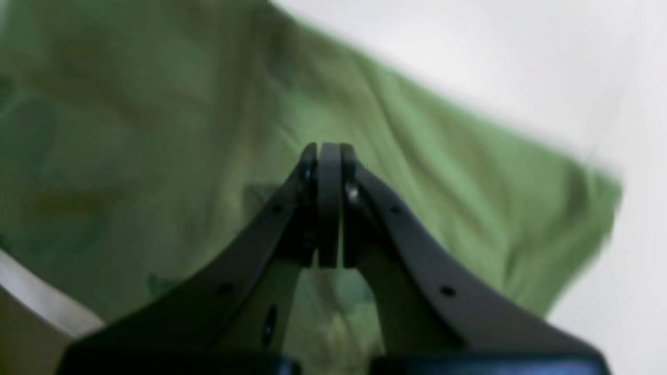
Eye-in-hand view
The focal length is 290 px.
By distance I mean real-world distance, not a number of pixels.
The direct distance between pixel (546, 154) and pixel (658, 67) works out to 9 centimeters.
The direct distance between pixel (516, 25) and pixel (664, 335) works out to 26 centimeters.
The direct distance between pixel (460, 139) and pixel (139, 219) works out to 22 centimeters.
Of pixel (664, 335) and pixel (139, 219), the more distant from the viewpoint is pixel (664, 335).
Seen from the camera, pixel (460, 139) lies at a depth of 19 centimeters.
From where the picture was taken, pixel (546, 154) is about 19 centimeters away.
